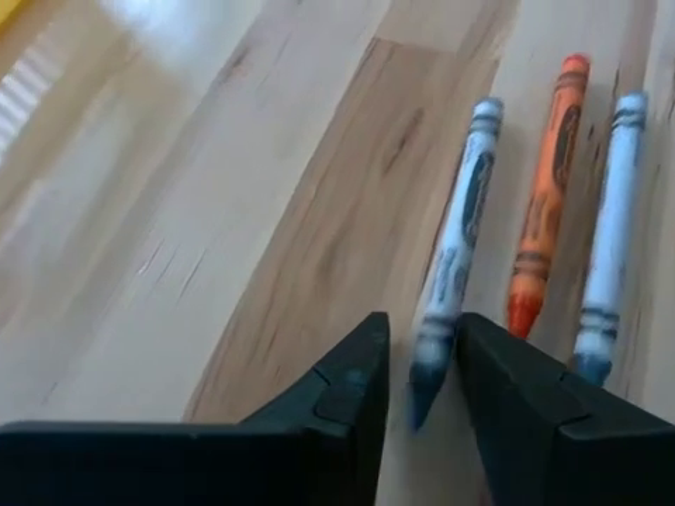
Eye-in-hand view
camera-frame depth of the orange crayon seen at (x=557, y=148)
That's 0.123 metres.
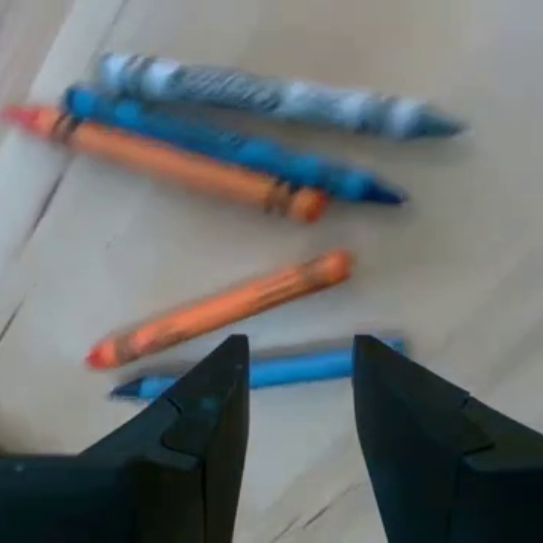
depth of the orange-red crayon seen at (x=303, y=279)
That's 0.133 metres.
